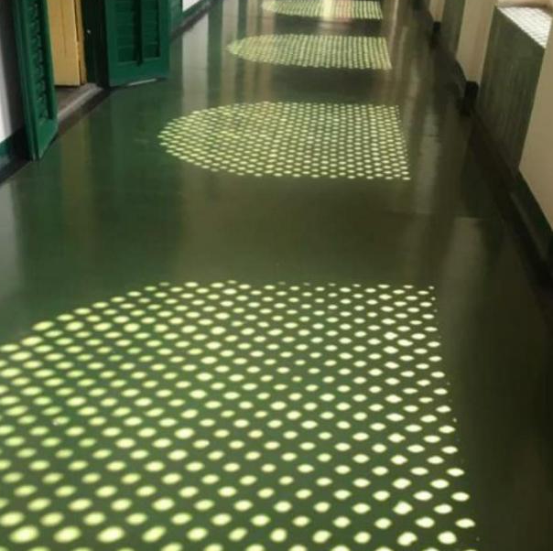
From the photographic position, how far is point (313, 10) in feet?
32.0

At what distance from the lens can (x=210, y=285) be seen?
9.97 feet

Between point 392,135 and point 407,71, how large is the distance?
2.08 m

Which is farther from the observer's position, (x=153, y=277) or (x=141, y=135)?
(x=141, y=135)

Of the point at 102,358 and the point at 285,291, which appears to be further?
the point at 285,291

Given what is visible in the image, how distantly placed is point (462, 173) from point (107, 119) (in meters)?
2.51

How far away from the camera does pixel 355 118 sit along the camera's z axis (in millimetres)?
5378

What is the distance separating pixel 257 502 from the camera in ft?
6.49

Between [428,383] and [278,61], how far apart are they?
512cm

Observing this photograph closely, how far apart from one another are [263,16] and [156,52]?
3.70 metres

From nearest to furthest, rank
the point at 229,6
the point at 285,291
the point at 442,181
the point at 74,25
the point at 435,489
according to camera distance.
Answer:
the point at 435,489 → the point at 285,291 → the point at 442,181 → the point at 74,25 → the point at 229,6

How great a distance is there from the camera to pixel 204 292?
298 centimetres

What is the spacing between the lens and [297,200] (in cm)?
391

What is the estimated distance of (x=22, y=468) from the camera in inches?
80.0

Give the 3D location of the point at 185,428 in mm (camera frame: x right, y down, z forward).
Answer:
(-289, 486, 2220)

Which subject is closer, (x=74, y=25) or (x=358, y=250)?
(x=358, y=250)

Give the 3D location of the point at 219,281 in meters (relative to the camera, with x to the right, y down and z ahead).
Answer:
(-0.25, 0.03, 3.07)

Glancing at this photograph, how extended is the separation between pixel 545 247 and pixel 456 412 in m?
1.28

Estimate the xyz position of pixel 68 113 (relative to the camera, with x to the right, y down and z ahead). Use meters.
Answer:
(-1.53, -1.19, 5.11)

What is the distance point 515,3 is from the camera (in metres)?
5.23

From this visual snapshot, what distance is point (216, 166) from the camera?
14.2ft

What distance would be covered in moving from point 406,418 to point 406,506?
0.38 m

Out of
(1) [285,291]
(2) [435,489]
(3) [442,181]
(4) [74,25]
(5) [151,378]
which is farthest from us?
(4) [74,25]
